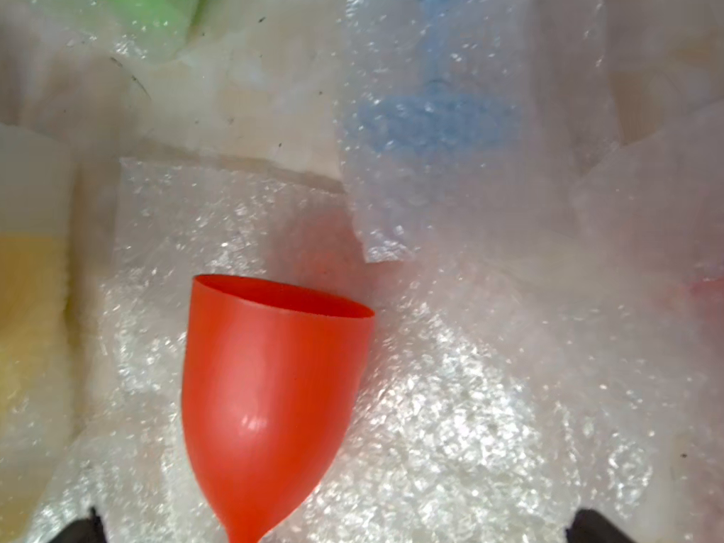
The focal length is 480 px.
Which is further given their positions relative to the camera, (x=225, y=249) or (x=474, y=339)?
(x=225, y=249)

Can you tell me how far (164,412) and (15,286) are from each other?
0.367ft

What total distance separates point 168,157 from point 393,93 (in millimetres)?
179

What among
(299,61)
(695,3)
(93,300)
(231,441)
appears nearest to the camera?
(231,441)

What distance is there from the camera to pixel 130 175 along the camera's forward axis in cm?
30.3

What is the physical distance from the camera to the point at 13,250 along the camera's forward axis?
264 mm

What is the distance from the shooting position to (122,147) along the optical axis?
1.012 feet

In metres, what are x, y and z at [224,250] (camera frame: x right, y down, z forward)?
(-0.082, -0.011, 0.276)

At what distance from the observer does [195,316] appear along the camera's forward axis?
7.91 inches

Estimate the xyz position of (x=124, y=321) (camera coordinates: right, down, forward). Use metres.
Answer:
(-0.155, 0.030, 0.298)

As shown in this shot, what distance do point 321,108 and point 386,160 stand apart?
10.4cm

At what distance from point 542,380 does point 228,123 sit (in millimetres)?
216

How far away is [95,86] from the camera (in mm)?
319

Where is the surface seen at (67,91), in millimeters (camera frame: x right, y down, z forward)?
(-211, -119, 327)

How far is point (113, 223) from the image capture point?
307mm

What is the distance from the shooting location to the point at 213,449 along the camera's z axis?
0.628 feet

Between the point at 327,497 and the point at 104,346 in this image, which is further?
the point at 104,346

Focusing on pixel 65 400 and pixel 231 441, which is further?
pixel 65 400

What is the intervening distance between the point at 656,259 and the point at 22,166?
12.59 inches

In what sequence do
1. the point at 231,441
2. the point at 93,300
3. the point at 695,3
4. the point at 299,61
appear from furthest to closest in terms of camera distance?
the point at 93,300, the point at 299,61, the point at 695,3, the point at 231,441

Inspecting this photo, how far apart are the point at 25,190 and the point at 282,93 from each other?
162 millimetres

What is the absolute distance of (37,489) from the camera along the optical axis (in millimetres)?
276

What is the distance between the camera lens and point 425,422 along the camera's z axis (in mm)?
233
